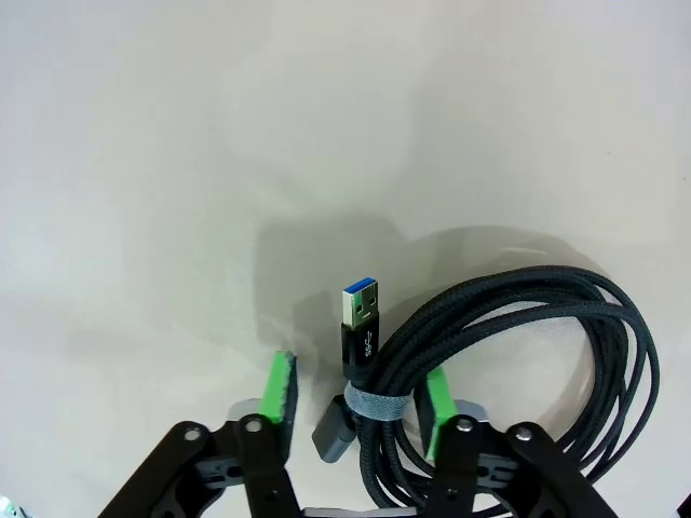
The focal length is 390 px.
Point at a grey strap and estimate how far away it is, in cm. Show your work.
Location: (373, 405)
Endpoints: (345, 397), (404, 410)
Size in pixels = sqrt((404 - 345)^2 + (410 - 397)^2) = 60 px
Real size: about 2.2 cm
Depth = focal length * real size / size in pixels = 390 * 2.2 / 60 = 14.3 cm
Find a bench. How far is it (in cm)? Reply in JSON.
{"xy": [162, 162], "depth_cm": 12.9}
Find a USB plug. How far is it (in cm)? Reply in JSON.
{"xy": [362, 313], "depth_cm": 12.1}
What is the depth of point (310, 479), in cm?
19.1
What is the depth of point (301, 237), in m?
0.138
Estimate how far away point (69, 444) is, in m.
0.205
